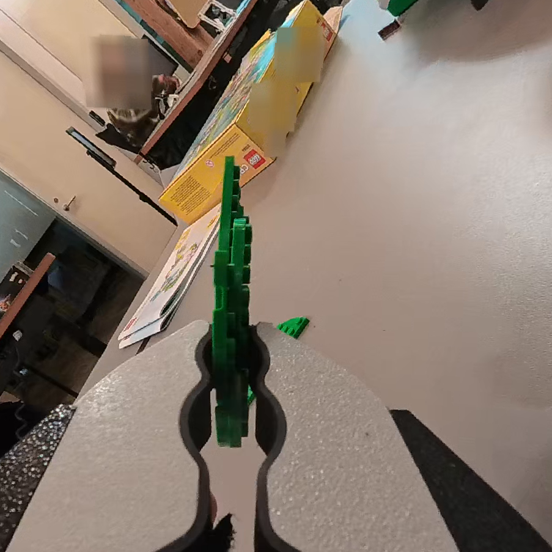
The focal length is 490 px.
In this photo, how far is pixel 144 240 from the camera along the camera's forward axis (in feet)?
14.987

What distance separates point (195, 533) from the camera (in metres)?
0.065

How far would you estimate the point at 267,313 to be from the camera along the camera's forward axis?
0.351m

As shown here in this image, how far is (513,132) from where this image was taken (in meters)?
0.273

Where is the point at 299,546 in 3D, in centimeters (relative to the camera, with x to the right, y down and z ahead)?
(0.3, 3.8, 6.4)

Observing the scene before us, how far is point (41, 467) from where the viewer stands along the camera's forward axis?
0.240 feet

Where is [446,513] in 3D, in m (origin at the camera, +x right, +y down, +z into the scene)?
(0.026, 0.037, 0.072)

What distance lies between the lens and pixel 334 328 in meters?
0.273

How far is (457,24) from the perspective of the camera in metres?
0.426

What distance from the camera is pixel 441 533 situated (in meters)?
0.068

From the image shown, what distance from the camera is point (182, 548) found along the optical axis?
62 millimetres
